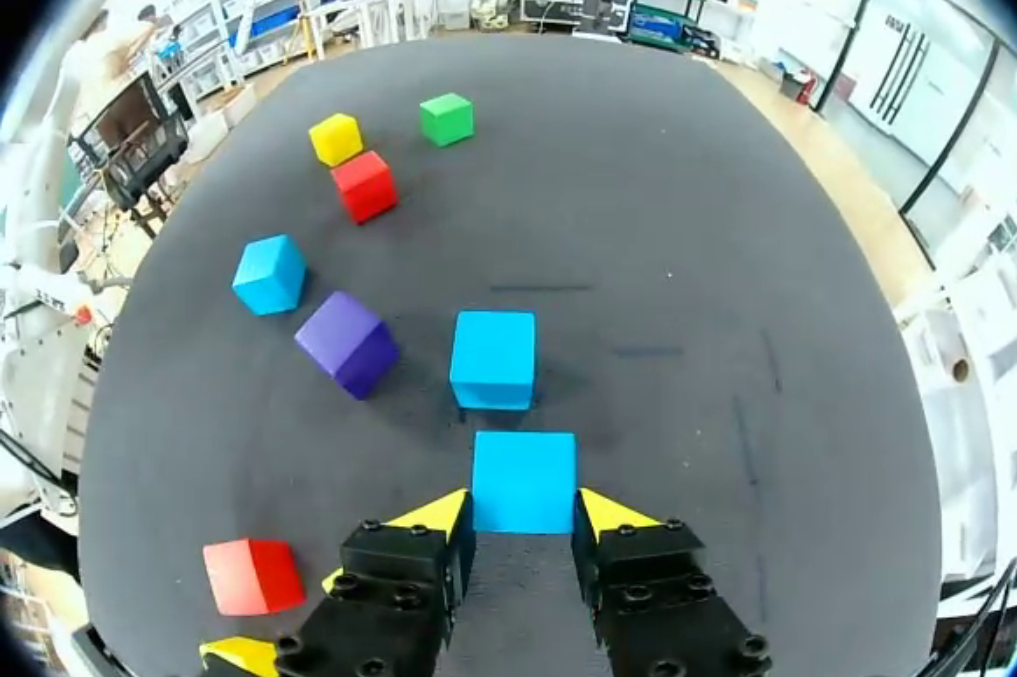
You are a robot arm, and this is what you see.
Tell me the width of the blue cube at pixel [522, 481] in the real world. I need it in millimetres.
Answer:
Roughly 29 mm.
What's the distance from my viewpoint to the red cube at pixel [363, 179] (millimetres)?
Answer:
Roughly 177 mm.
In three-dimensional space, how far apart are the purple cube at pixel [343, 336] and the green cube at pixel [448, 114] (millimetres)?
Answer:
Roughly 187 mm.
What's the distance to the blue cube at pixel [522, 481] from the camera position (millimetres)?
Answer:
Roughly 100 mm.
